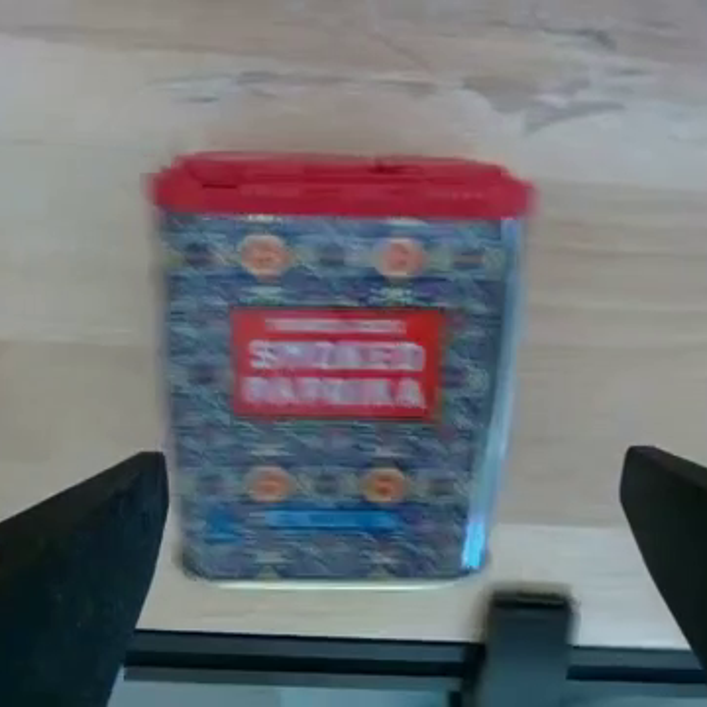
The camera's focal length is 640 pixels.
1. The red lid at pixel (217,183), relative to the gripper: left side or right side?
left
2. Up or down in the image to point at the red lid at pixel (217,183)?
up
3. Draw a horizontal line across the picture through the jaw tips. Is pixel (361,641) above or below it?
below
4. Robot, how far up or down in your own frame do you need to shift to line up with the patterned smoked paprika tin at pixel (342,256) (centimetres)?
up by 3.5cm
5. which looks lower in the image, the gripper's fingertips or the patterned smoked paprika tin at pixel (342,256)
the gripper's fingertips
